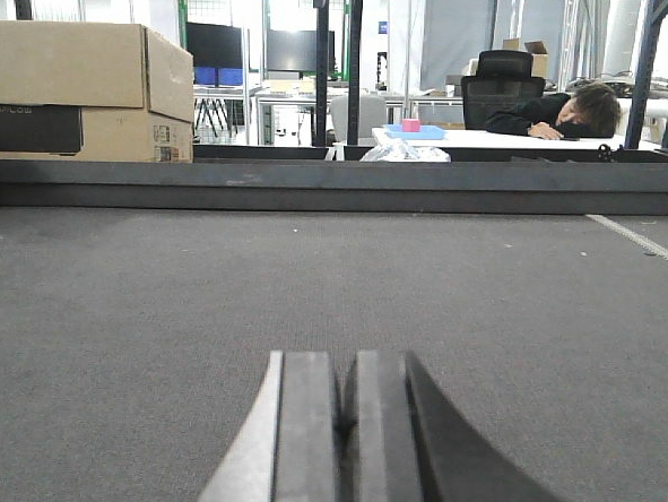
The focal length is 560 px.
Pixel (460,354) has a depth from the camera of 47 cm.
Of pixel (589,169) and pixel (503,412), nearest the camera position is pixel (503,412).
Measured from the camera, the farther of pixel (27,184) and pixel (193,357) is pixel (27,184).
